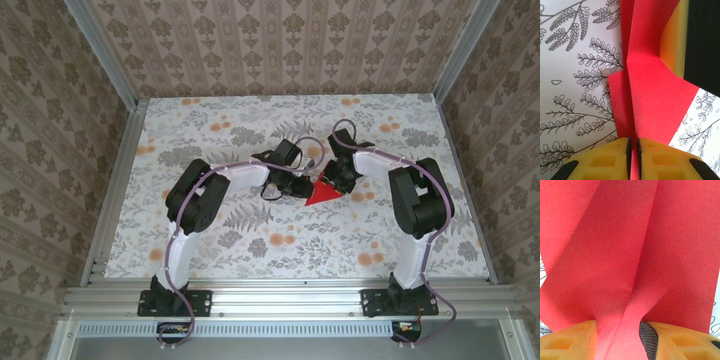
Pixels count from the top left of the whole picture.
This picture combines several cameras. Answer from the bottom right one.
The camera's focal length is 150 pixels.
**What's the left-right, up-down, front-back correction to get the jaws on the paper at (624,244) (cm)? Digits only. Count right and up and forward as positive.**
[0.0, 5.2, 0.2]

